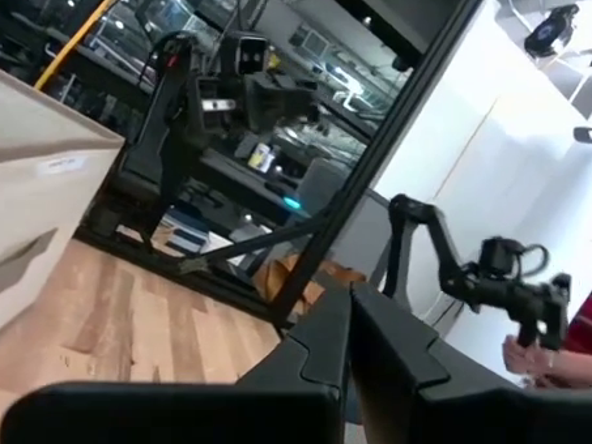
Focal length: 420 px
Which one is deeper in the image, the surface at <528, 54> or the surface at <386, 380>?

the surface at <528, 54>

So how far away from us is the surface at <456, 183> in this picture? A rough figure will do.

3.1 m

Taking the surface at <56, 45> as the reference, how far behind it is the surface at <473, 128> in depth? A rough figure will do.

2.0 m

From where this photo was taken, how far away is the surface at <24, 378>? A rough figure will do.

0.3 m

